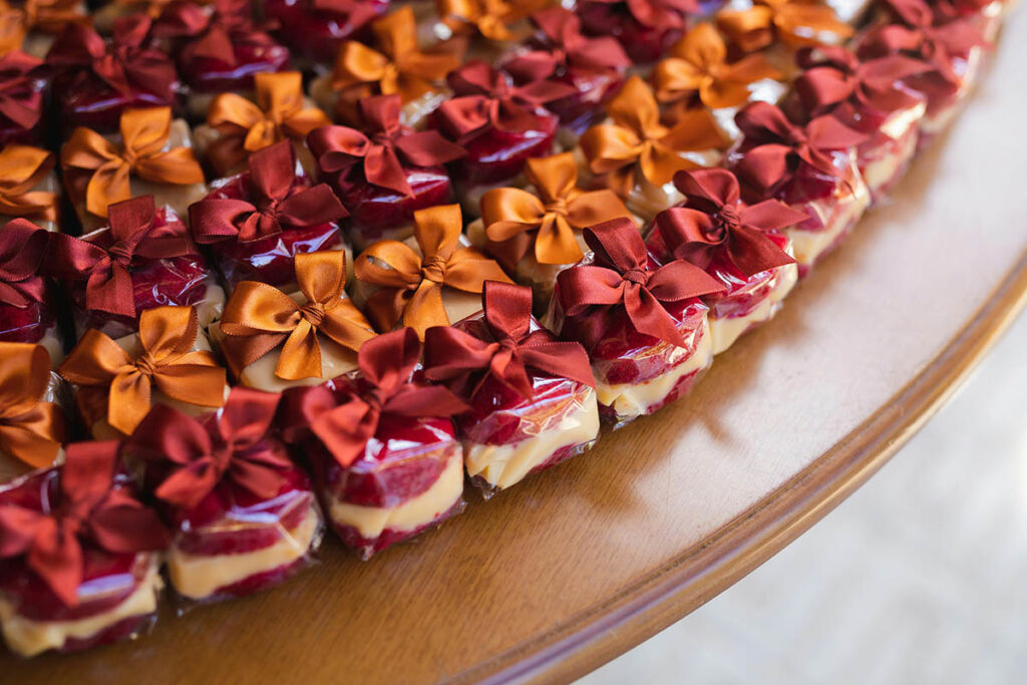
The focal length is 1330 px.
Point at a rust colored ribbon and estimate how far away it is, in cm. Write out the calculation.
Position in the image: (369, 398)
Edges: (287, 433), (442, 386)
Size in pixels = sqrt((442 - 287)**2 + (433 - 386)**2) = 162 px
True size ~ 4.0 cm
Distance = focal length * true size / size in pixels = 1330 * 4.0 / 162 = 32.8 cm
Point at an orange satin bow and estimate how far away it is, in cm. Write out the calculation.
Position in the image: (147, 367)
Edges: (61, 375), (214, 358)
Size in pixels = sqrt((214 - 61)**2 + (375 - 358)**2) = 154 px
True size ~ 3.8 cm
Distance = focal length * true size / size in pixels = 1330 * 3.8 / 154 = 32.8 cm
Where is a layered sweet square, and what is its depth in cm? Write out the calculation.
Position in the image: (380, 445)
Edges: (366, 343), (394, 543)
Size in pixels = sqrt((394 - 366)**2 + (543 - 343)**2) = 202 px
True size ~ 4.9 cm
Distance = focal length * true size / size in pixels = 1330 * 4.9 / 202 = 32.3 cm
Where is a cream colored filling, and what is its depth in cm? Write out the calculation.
Position in the image: (240, 565)
Edges: (172, 584), (318, 531)
Size in pixels = sqrt((318 - 172)**2 + (584 - 531)**2) = 155 px
True size ~ 3.7 cm
Distance = focal length * true size / size in pixels = 1330 * 3.7 / 155 = 31.7 cm
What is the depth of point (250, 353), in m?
0.340
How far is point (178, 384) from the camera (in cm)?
33.2
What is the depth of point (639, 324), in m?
0.342
